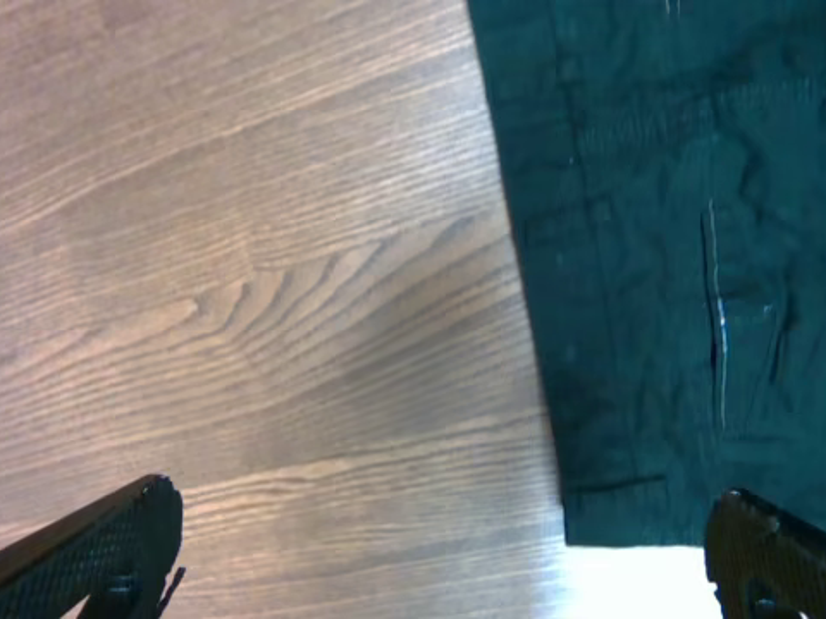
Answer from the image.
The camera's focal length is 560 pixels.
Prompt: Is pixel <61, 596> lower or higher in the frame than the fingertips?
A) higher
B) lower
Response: B

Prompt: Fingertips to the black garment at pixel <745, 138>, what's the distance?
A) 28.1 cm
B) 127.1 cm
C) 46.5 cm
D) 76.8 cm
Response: A

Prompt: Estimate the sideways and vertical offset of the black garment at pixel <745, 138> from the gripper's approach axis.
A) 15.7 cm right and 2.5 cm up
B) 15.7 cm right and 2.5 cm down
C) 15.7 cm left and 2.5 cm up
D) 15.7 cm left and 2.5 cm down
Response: A

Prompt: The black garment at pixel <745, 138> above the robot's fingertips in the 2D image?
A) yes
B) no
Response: A

